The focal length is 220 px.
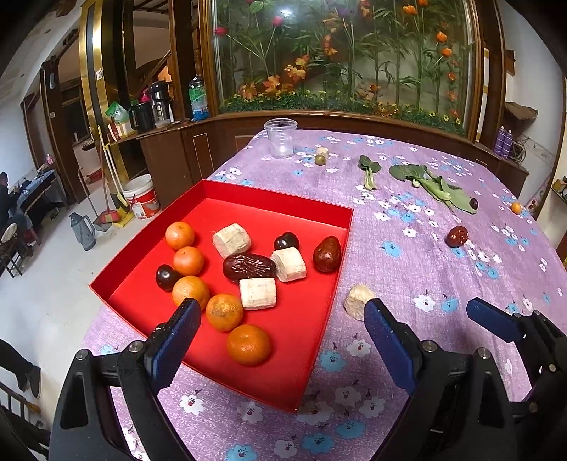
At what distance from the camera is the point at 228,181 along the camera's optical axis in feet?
1.309

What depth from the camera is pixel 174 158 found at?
1.329m

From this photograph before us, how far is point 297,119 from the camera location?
3.894 feet

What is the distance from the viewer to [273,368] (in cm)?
15.4

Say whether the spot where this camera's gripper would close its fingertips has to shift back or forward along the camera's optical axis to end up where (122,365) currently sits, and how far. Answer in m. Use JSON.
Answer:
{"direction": "back", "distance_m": 0.078}

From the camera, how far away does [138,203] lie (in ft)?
5.044

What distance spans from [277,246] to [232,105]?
1389mm

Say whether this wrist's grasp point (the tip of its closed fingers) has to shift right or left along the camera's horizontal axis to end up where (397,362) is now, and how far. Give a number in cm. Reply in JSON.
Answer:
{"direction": "right", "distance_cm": 4.6}

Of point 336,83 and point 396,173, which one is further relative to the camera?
point 336,83

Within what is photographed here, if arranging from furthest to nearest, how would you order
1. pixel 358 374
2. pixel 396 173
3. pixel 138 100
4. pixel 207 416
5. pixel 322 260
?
pixel 138 100 > pixel 396 173 > pixel 322 260 > pixel 358 374 > pixel 207 416

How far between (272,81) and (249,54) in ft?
0.877

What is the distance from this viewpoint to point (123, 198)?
1616 millimetres

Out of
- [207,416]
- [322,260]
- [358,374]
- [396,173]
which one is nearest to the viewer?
[207,416]

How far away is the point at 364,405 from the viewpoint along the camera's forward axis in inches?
4.89

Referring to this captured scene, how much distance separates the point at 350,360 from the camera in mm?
157

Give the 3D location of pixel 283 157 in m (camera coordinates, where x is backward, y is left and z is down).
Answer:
(-0.493, -0.002, -0.194)

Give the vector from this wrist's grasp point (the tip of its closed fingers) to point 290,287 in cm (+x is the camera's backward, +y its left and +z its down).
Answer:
(-8.4, -0.8, 1.4)

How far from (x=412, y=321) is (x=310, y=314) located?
0.339ft

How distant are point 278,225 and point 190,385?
0.217 m

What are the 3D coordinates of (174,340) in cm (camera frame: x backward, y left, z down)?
(-7.5, 4.5, 4.2)

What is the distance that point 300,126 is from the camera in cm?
121.4

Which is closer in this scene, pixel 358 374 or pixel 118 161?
pixel 358 374

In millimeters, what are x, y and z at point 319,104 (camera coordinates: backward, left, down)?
(-1159, -225, -836)

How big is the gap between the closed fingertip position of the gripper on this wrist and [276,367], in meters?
0.073

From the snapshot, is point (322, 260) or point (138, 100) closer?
point (322, 260)

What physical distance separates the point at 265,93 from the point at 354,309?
1388 millimetres

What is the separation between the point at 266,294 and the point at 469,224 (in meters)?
0.370
